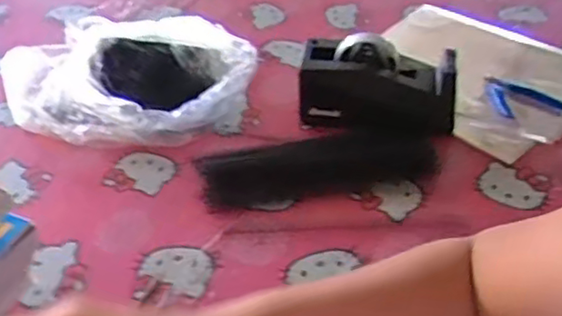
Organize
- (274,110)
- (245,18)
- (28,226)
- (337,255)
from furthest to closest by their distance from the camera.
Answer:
(245,18)
(274,110)
(337,255)
(28,226)

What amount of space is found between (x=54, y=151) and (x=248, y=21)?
406mm

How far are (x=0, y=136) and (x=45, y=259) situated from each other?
227mm

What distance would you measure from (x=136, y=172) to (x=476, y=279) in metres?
0.52

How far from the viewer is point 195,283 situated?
682 millimetres

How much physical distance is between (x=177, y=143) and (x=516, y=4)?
632 millimetres

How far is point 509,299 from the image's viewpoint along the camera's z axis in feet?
1.33

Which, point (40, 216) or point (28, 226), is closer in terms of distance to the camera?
point (28, 226)

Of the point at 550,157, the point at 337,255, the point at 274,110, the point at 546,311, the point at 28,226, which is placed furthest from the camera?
the point at 274,110

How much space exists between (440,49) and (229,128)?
1.240 feet

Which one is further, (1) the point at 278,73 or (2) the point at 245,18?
(2) the point at 245,18

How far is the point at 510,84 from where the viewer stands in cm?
91.2

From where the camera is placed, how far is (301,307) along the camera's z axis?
0.37m

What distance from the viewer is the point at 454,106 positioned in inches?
33.21

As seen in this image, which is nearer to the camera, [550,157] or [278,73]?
[550,157]

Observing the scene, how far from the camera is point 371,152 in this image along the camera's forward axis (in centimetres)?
79.0

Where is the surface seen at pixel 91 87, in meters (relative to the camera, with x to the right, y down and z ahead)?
(-0.249, -0.093, 0.866)

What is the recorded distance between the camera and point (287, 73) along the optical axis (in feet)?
3.11

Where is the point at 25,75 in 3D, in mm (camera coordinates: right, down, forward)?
(-361, -116, 930)

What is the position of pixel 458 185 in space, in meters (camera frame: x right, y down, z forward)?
(0.211, 0.033, 0.773)

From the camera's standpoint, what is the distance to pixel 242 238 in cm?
72.8

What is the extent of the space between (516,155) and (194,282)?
1.415 feet

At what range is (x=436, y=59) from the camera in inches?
40.25
